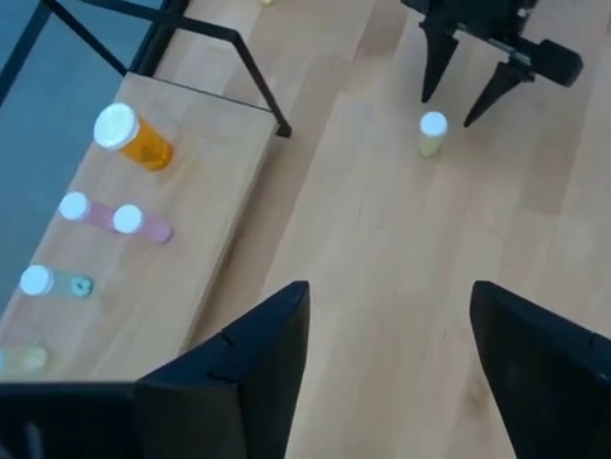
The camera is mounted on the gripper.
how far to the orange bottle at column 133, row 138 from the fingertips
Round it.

Approximately 37 cm.

